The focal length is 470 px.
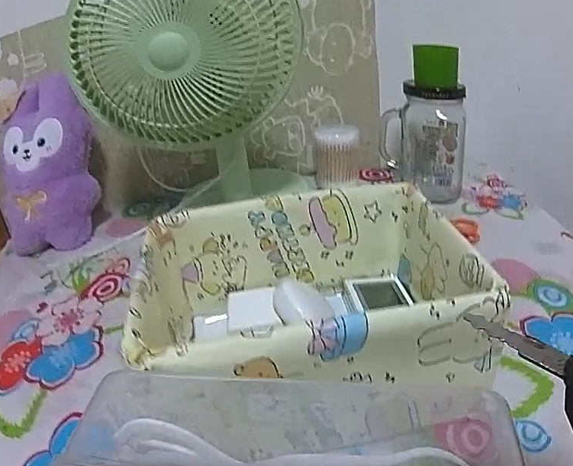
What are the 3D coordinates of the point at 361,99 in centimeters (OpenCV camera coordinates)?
(10.1, -18.9, 63.3)

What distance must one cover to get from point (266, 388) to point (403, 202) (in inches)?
11.41

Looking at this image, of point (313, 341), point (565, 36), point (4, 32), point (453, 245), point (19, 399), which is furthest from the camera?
point (565, 36)

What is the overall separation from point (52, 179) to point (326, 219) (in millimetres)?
355

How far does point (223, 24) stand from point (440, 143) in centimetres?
27.8

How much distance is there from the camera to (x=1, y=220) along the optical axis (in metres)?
0.603

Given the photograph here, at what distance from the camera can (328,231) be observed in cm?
35.0

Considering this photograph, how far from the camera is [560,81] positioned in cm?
64.2

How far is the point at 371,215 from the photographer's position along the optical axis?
1.150 ft

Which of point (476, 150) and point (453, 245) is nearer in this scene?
point (453, 245)

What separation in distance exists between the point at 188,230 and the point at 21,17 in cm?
44.3

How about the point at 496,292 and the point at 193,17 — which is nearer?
the point at 496,292

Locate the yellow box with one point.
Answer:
[323, 305]

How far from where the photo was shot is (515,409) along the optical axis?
10.35 inches

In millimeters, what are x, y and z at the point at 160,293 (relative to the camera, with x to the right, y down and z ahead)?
(-78, 36, 284)

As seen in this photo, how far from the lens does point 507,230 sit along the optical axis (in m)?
0.478

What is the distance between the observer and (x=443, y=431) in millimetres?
69

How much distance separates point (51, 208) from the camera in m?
0.517
